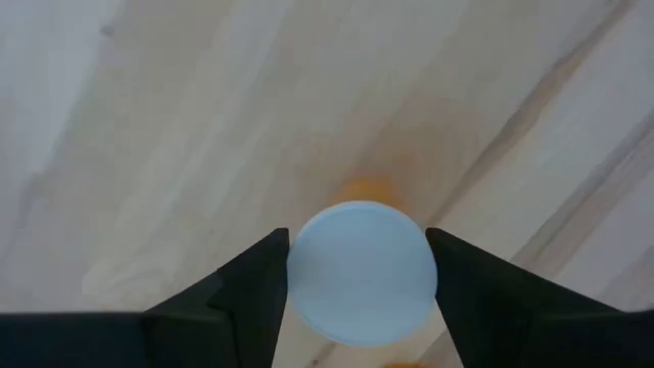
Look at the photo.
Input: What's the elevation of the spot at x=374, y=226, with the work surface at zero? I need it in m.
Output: 0.07 metres
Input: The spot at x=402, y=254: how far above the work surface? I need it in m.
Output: 0.07 metres
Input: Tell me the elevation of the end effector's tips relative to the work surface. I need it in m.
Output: 0.06 metres
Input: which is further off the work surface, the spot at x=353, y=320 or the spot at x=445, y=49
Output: the spot at x=353, y=320
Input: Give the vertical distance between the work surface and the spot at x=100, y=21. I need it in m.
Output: 0.00 metres
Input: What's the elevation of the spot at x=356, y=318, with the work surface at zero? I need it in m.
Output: 0.08 metres
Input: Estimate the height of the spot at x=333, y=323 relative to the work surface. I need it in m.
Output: 0.08 metres
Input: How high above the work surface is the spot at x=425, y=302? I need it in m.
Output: 0.08 metres
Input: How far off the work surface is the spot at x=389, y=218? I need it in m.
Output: 0.07 metres
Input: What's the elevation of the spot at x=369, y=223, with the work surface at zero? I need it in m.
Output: 0.07 metres
